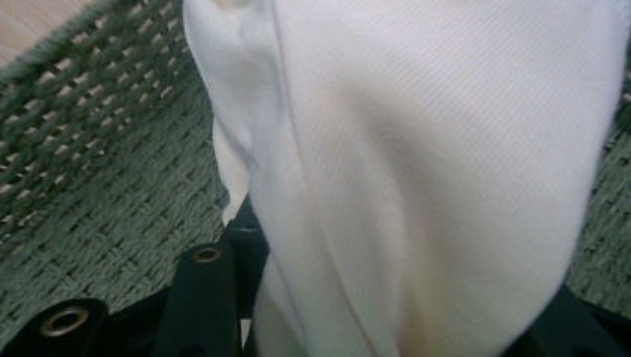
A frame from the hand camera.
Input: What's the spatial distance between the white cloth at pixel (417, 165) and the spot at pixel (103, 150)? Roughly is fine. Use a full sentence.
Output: distance from the white cloth at pixel (417, 165) to the spot at pixel (103, 150) is roughly 0.18 meters
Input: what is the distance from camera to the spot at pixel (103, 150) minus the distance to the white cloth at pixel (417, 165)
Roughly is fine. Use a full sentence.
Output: The extra depth of the spot at pixel (103, 150) over the white cloth at pixel (417, 165) is 0.12 meters.
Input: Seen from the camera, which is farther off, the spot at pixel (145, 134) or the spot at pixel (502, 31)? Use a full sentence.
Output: Ranking the spot at pixel (145, 134) and the spot at pixel (502, 31) by depth, the farther comes out as the spot at pixel (145, 134).
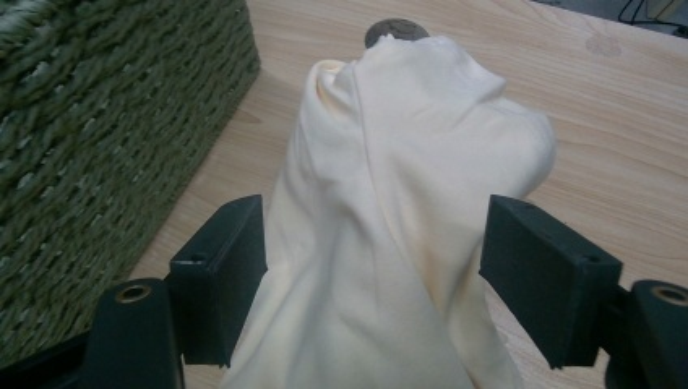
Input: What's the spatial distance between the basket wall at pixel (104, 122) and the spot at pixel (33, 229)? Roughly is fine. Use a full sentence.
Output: distance from the basket wall at pixel (104, 122) to the spot at pixel (33, 229) is roughly 0.04 meters
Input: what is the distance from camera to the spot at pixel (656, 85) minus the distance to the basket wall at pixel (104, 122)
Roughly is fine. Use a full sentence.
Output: The extra depth of the spot at pixel (656, 85) over the basket wall at pixel (104, 122) is 0.11 meters.
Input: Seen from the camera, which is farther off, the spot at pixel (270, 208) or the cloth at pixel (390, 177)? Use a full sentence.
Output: Ranking the spot at pixel (270, 208) and the cloth at pixel (390, 177) by depth, the farther comes out as the spot at pixel (270, 208).
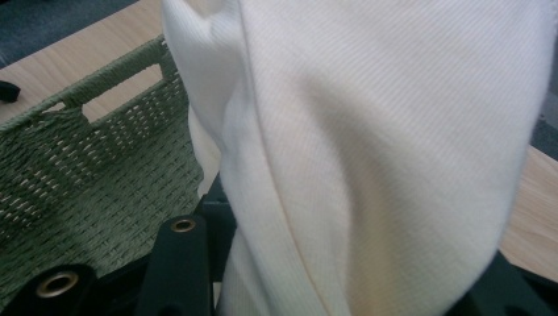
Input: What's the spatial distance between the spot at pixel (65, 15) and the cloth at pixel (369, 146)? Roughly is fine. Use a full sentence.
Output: distance from the spot at pixel (65, 15) to the cloth at pixel (369, 146) is roughly 1.52 meters
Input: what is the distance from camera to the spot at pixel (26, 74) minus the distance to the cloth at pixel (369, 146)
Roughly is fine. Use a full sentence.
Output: The extra depth of the spot at pixel (26, 74) over the cloth at pixel (369, 146) is 0.30 meters.
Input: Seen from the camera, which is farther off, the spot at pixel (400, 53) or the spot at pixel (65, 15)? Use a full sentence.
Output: Ranking the spot at pixel (400, 53) and the spot at pixel (65, 15) by depth, the farther comes out as the spot at pixel (65, 15).
